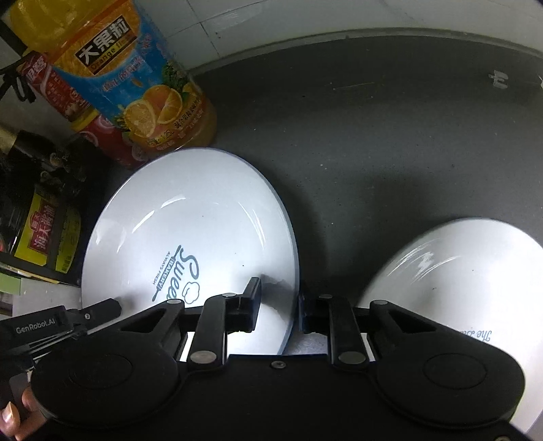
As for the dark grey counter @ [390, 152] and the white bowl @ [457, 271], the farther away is the dark grey counter.
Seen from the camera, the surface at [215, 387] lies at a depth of 4.5 centimetres.
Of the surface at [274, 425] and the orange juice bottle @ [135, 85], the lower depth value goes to the surface at [274, 425].
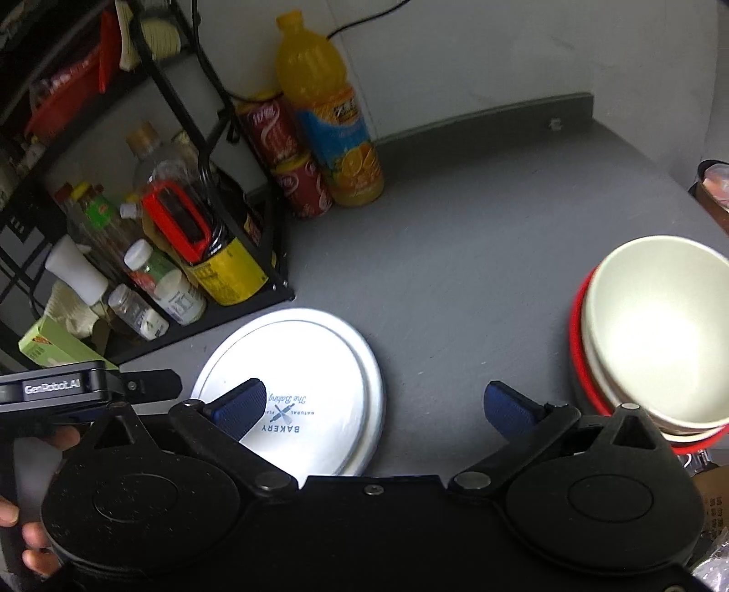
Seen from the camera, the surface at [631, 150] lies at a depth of 36.8 centimetres.
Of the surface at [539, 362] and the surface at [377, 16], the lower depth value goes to the surface at [539, 362].
